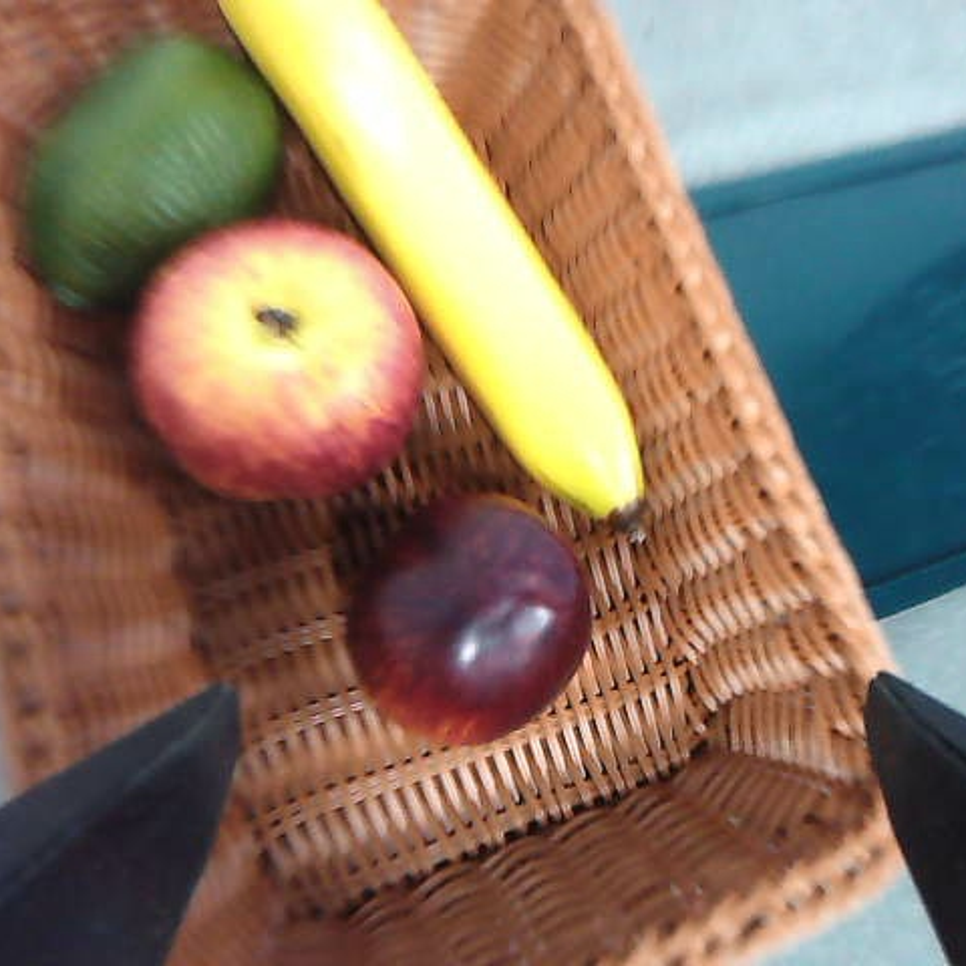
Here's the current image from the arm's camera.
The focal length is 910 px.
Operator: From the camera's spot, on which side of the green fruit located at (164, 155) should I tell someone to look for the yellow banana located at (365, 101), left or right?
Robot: Right
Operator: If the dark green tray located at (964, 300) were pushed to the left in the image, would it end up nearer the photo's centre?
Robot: Yes
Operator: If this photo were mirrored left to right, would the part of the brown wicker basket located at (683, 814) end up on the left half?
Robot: Yes
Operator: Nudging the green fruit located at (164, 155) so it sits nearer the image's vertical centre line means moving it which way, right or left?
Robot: Right
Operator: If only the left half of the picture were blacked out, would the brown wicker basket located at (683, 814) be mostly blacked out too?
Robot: No
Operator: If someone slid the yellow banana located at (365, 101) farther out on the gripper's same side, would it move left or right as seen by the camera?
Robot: Left
